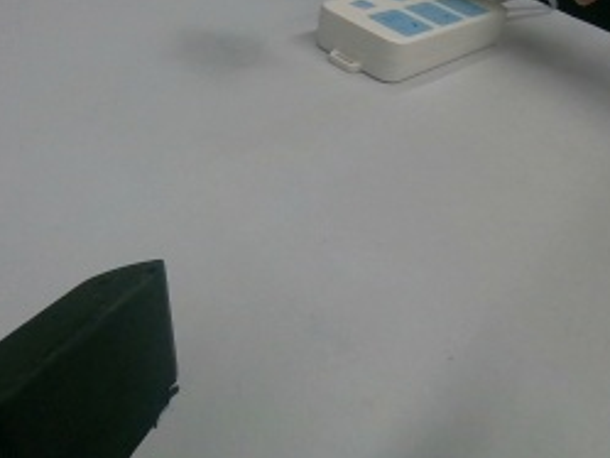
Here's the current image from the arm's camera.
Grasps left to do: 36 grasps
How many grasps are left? There are 36 grasps left.
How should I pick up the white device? Grip it by its sides and keep its attached cord from snagging.
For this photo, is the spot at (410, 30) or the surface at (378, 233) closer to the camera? surface at (378, 233)
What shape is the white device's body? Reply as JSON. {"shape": "rounded rectangular box"}
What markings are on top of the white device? It has light blue rectangular panels on top.
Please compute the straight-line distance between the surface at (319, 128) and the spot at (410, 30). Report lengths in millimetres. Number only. 109
